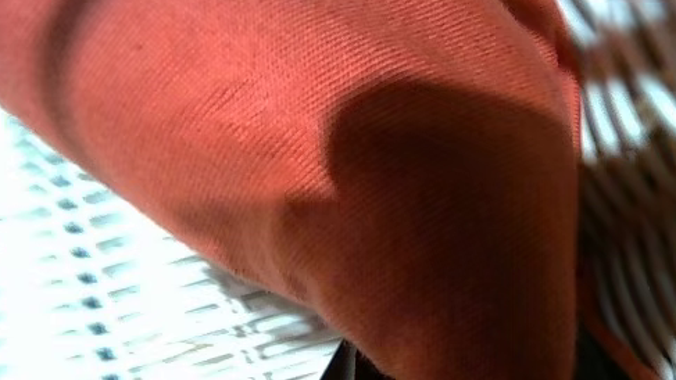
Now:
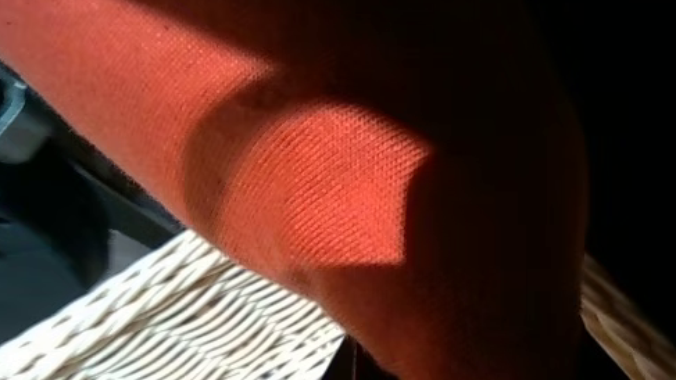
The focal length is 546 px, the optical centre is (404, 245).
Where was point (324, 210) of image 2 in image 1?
moved
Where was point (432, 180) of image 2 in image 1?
moved
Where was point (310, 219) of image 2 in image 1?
moved
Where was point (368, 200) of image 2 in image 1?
moved
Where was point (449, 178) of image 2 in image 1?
moved
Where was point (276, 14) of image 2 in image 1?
moved
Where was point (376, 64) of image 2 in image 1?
moved
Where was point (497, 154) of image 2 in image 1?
moved
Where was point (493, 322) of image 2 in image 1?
moved
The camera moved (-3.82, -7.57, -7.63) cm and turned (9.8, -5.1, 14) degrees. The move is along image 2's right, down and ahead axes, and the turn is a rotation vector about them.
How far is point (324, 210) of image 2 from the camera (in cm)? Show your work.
Match in image 1: it moved, so can't triangulate
Estimated depth ~ 7.0 cm
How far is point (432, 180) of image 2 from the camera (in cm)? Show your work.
Match in image 1: it moved, so can't triangulate
Estimated depth ~ 6.7 cm
